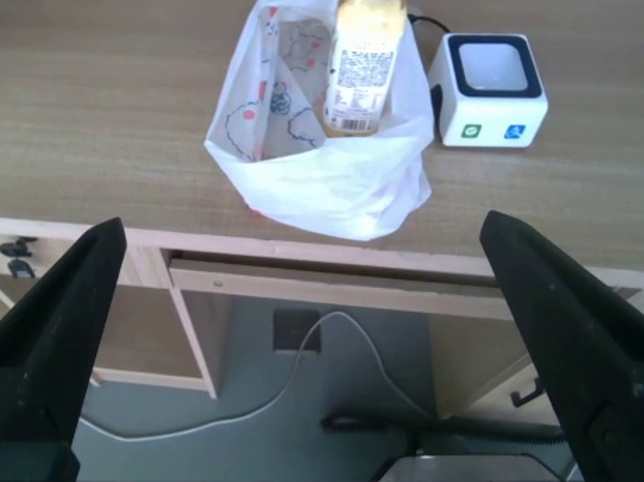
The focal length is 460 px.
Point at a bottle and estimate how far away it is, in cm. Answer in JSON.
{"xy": [372, 13], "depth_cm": 37.2}
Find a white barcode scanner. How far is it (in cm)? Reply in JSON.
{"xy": [489, 99], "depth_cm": 43.8}
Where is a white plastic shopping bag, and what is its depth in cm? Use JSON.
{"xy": [340, 187], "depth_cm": 35.9}
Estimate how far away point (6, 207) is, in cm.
43.3
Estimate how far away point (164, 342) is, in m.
0.959
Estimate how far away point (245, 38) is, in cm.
45.9
